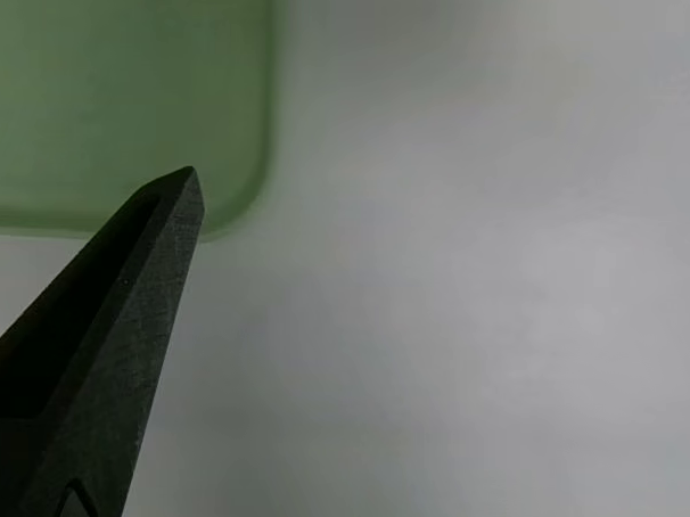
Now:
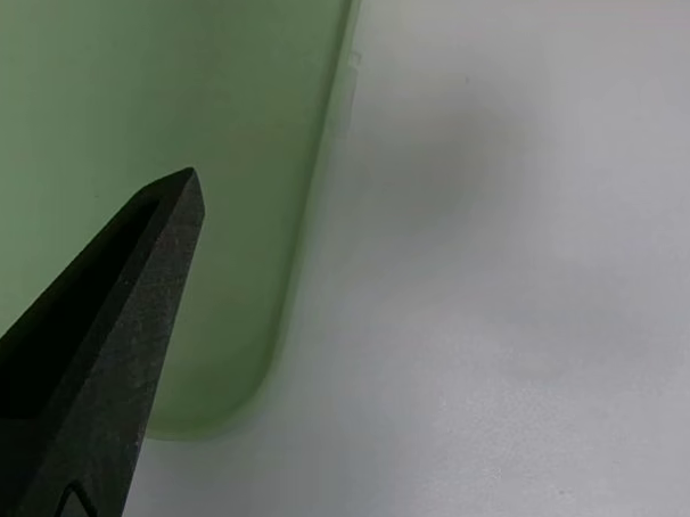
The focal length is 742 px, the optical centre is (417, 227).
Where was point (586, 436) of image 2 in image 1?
[564, 188]
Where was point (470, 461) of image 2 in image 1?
[458, 227]
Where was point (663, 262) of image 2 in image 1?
[624, 8]
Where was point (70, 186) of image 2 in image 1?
[27, 27]
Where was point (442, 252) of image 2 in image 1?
[402, 33]
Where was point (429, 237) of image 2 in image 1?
[387, 20]
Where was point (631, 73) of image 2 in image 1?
out of view
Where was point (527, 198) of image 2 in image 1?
out of view
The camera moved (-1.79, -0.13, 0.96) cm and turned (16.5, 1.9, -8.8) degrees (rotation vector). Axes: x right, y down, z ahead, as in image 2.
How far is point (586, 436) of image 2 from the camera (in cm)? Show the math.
Same point in image 1: (564, 188)
Lens distortion: small
With the camera's turn undone = (564, 188) rotated by (-16.5, -1.9, 8.8) degrees = (530, 426)
Shift in x = 530 - 586 = -56 px
Pixels from centre = 530 - 417 = 113 px
Depth = (focal length × move right - pixels from centre × move ahead) / shift = (742 × (-1.79) - 113 × 0.96) / (-56) = (-1328.18 - 108.48) / (-56) = -1436.66 / (-56) = 25.7 cm
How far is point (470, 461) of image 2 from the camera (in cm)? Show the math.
Same point in image 1: (458, 227)
Lens distortion: small
With the camera's turn undone = (458, 227) rotated by (-16.5, -1.9, 8.8) degrees = (417, 451)
Shift in x = 417 - 470 = -53 px
Pixels from centre = 417 - 417 = 0 px
Depth = (focal length × move right - pixels from centre × move ahead) / shift = (742 × (-1.79) - 0 × 0.96) / (-53) = (-1328.18 - 0) / (-53) = -1328.18 / (-53) = 25.1 cm
